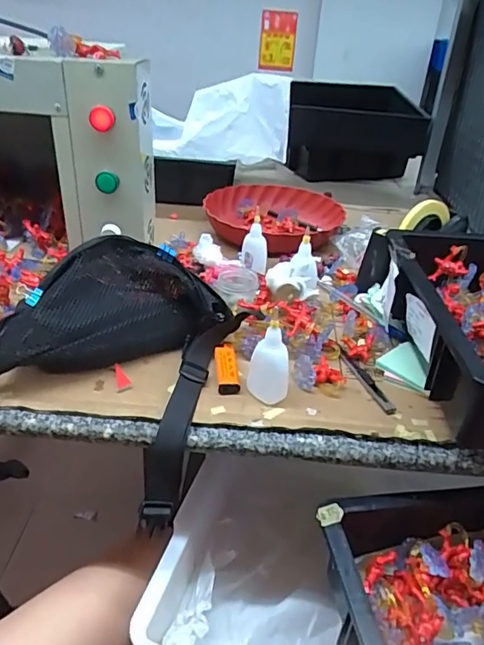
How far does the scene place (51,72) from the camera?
0.633m

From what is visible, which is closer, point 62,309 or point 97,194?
point 62,309

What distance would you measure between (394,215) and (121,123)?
63.7 centimetres

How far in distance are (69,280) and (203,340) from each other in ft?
0.524

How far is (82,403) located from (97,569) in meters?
0.208

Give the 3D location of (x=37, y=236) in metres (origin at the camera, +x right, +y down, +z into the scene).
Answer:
(-0.307, -0.130, 0.752)

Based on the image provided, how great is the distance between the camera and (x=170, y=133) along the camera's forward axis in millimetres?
1307

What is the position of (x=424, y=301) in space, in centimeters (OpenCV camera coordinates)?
(20.2, -2.3, 55.7)

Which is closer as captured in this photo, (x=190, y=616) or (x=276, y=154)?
(x=190, y=616)

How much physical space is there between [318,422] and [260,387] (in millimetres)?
68

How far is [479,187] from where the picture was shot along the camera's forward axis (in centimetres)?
98.1

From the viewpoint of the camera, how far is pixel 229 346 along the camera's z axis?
22.88 inches

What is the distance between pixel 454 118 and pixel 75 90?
2.448 ft

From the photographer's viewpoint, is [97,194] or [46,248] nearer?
[97,194]

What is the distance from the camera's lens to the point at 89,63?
2.069 ft

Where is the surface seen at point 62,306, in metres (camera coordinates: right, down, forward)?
(-0.187, -0.016, 0.523)

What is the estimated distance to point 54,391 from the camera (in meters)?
0.514

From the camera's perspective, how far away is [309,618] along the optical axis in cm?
57.4

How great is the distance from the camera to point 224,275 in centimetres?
70.2

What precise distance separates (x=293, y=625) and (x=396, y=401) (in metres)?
0.284

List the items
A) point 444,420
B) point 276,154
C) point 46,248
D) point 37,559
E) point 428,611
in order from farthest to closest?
point 37,559
point 276,154
point 46,248
point 444,420
point 428,611

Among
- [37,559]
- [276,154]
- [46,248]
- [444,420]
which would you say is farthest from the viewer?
[37,559]

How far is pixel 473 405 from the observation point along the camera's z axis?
42.5 cm
